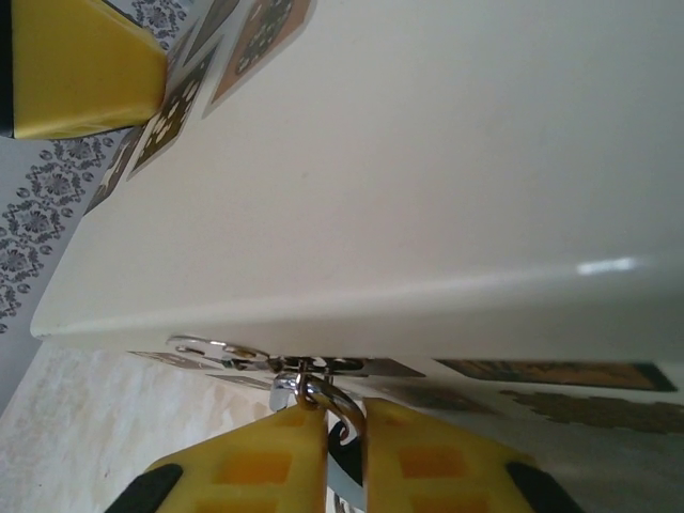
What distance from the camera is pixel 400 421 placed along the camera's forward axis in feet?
0.26

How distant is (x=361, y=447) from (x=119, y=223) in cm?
8.5

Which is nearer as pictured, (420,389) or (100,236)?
(420,389)

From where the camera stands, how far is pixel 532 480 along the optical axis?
0.197 ft

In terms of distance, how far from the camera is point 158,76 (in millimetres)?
129

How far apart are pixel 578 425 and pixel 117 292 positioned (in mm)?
105

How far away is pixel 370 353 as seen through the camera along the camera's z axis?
0.06 meters

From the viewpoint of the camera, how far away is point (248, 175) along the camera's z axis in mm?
65

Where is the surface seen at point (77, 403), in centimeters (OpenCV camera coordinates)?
(-21.4, 11.5, 33.6)

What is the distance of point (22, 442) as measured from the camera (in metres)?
0.40

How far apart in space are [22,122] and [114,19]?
0.05m

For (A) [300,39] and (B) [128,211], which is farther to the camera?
(B) [128,211]

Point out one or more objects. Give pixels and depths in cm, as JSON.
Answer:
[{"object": "padlock", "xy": [343, 462], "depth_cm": 8.6}]

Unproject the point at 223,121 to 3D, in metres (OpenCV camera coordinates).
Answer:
(-0.023, -0.028, 0.083)

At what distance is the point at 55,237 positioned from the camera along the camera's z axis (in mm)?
593

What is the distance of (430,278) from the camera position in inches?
1.37

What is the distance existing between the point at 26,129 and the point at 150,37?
53 millimetres

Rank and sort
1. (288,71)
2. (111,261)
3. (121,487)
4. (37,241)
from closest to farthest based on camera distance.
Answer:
(288,71) < (111,261) < (121,487) < (37,241)
